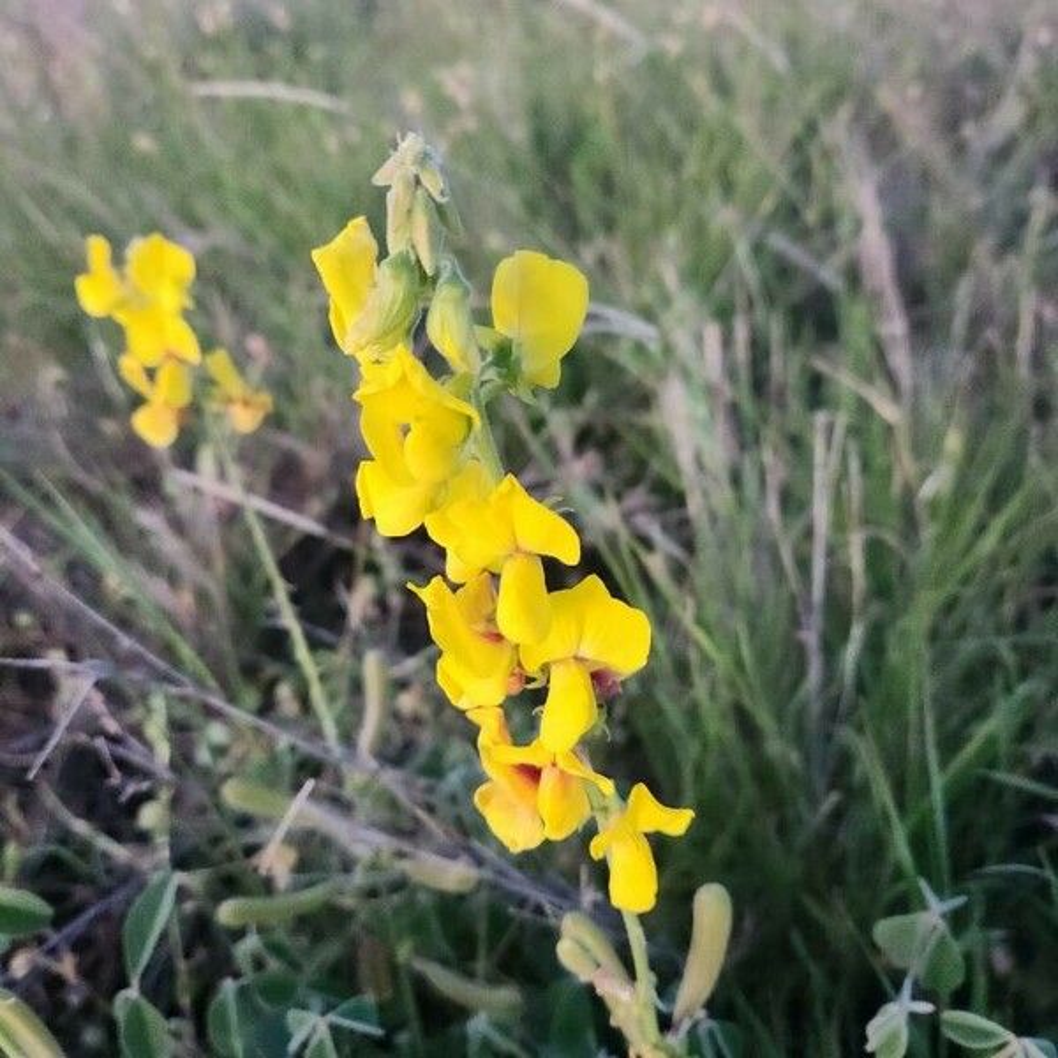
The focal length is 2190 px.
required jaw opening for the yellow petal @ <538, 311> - 0.7 inches.
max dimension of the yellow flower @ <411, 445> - 1.3 inches.
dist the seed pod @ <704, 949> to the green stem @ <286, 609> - 6.2 inches.
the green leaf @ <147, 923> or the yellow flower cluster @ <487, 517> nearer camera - The yellow flower cluster.
